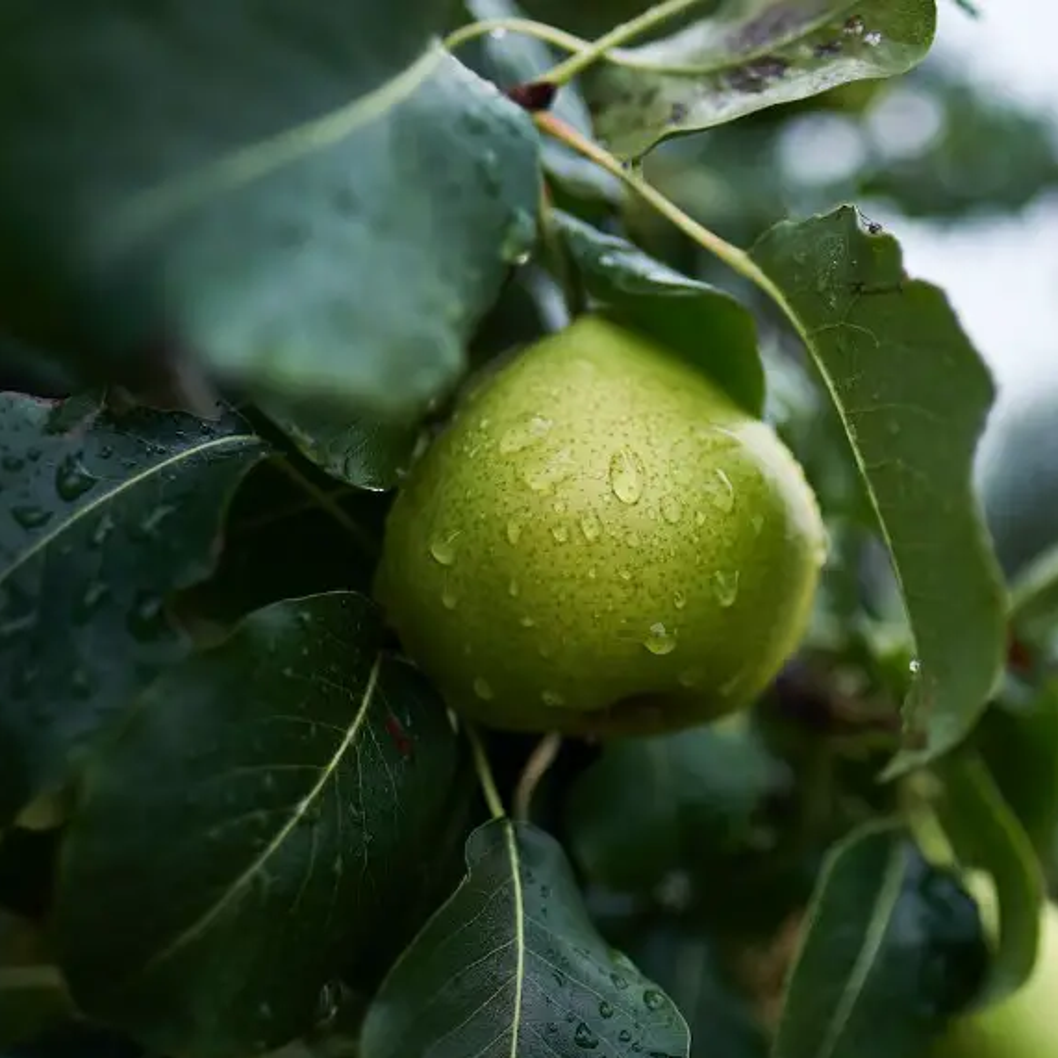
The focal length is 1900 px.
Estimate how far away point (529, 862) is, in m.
0.271
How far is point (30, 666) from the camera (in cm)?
25.3
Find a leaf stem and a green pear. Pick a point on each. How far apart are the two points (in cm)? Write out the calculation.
Leaf stem: pixel (669, 212), depth: about 27.0 cm
Green pear: pixel (601, 543), depth: about 26.0 cm
Gap across the image: about 4.8 cm
Depth gap = 27.0 - 26.0 = 1.0 cm
Total distance = sqrt(gap across the image^2 + depth gap^2) = sqrt(4.8^2 + 1.0^2) = 4.9 cm
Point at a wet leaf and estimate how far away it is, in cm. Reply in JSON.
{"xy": [905, 453], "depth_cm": 27.2}
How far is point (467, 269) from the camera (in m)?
0.215
